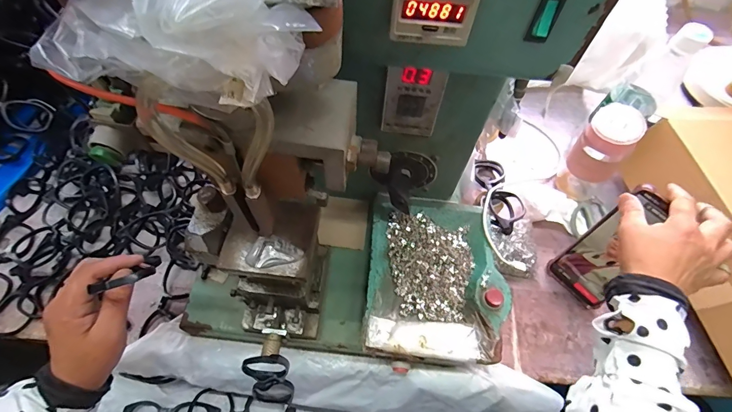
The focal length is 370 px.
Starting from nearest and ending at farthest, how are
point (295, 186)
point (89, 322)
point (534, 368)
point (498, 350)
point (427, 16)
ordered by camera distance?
point (427, 16) → point (295, 186) → point (89, 322) → point (498, 350) → point (534, 368)

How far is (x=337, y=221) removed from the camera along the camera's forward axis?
47.6cm

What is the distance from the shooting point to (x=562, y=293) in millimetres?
501

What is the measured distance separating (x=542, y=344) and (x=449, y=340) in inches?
5.94

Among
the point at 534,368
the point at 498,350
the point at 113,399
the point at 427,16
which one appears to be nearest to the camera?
the point at 427,16

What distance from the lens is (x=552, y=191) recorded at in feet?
1.83

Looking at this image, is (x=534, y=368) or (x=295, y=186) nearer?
(x=295, y=186)

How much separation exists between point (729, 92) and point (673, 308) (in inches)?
22.45

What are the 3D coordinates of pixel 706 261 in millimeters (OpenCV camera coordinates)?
(316, 51, 339)

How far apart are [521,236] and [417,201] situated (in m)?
0.16

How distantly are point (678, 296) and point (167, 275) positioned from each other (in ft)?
1.82

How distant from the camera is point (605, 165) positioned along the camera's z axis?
1.662 ft

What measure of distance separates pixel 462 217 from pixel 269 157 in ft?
1.05

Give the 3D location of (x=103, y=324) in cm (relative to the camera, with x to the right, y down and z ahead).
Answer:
(-22.2, 10.1, 30.9)

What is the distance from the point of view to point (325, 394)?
17.99 inches

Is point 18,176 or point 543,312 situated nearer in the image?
point 543,312

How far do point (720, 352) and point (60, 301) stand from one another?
0.70 m

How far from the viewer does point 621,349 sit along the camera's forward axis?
1.020 feet

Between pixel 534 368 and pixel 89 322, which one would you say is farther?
pixel 534 368

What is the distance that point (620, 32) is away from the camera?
1.904ft

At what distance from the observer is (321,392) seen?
45.5cm

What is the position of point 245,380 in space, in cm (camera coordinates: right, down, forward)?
(-14.4, 20.9, 43.6)

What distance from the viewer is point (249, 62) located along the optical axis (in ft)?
0.40
